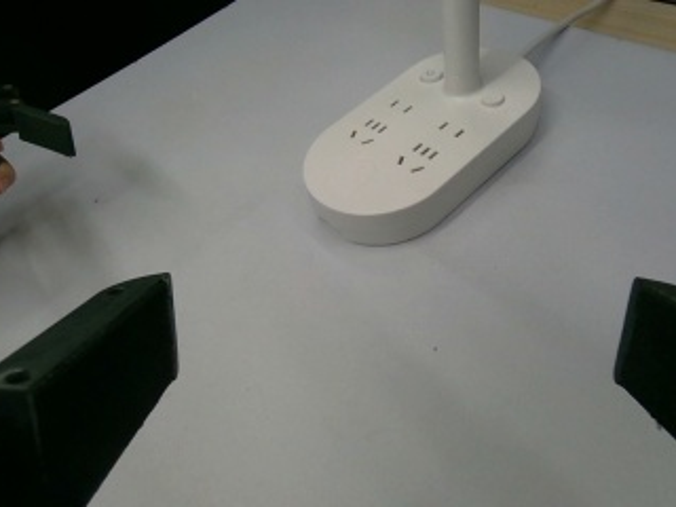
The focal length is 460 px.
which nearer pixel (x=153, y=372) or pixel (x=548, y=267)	pixel (x=153, y=372)
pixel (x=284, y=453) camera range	22 cm
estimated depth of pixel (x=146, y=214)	35 cm
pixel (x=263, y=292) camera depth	28 cm
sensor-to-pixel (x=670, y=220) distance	24 cm
